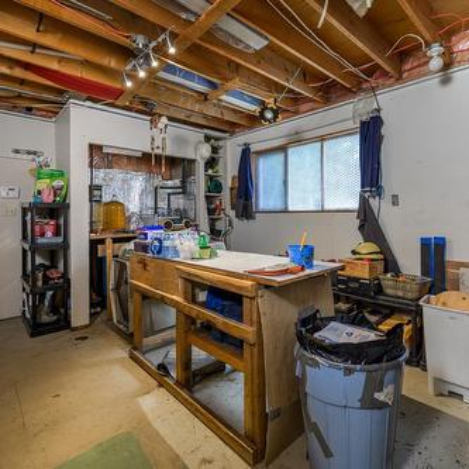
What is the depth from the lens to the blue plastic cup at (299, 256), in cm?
175.3
